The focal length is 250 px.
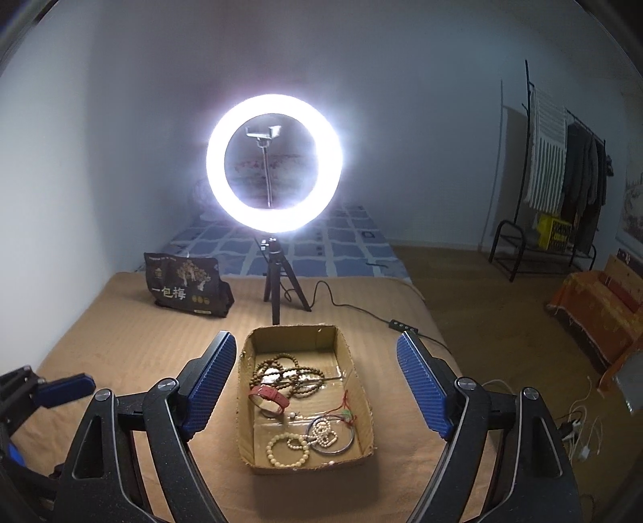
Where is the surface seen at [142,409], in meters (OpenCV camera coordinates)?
(-0.055, 0.045, 0.054)

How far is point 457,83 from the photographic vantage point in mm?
1217

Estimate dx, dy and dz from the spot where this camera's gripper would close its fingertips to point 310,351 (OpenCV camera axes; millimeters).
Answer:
(-12, 126, 330)

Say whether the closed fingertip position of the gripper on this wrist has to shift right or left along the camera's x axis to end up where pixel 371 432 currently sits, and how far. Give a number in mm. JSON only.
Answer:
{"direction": "right", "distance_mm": 69}

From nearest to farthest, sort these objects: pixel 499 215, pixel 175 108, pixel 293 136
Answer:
pixel 293 136 < pixel 175 108 < pixel 499 215

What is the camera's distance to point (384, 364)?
1.435ft

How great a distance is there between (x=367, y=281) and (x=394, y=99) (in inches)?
54.66

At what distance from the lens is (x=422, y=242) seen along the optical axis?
6.050ft

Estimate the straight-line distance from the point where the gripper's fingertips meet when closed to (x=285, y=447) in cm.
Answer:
26.9

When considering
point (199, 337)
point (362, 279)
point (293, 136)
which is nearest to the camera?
point (293, 136)

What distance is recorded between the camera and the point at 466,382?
7.3 centimetres

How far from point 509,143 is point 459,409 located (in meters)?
2.309

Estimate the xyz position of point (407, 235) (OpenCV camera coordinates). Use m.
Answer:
(0.705, -0.251, 1.820)

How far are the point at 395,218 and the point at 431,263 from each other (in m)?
0.431

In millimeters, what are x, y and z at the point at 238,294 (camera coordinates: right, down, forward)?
(-208, 72, 635)

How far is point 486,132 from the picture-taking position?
1378mm

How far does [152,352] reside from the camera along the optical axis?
1.369 feet

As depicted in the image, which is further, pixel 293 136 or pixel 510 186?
pixel 510 186

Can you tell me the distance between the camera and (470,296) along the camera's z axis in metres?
1.243

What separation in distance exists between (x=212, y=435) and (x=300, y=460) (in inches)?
5.47

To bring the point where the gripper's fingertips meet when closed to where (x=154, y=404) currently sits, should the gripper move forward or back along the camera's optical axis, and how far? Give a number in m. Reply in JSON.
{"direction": "back", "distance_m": 0.072}

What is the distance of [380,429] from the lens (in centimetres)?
31.2

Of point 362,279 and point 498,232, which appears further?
point 498,232

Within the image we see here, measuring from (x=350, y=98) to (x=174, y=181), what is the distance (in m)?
1.208

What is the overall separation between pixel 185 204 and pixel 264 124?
966mm

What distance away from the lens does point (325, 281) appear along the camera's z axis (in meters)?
0.714

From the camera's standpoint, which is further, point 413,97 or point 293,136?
point 413,97
